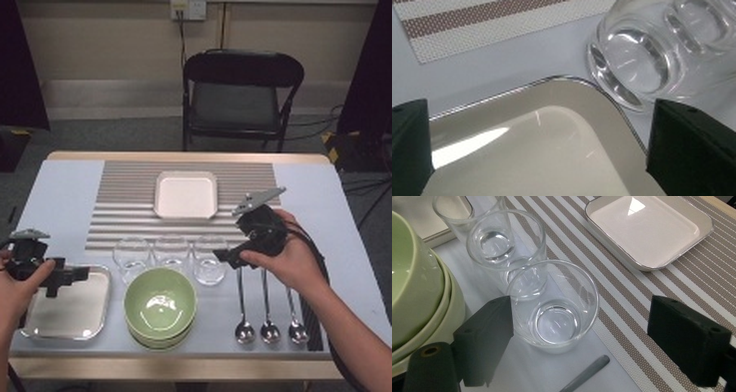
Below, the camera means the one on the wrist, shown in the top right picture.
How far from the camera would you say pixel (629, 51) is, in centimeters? Its depth is about 18.7 centimeters.
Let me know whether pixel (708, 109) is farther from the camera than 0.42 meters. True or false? false
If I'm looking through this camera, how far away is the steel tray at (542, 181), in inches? 6.0 inches, roughly.
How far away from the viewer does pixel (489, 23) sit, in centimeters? 17.6 centimeters from the camera.
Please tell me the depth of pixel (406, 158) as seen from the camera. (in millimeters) It's 72 millimeters away.
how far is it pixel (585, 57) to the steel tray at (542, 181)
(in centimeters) My estimate is 8.2 centimeters.
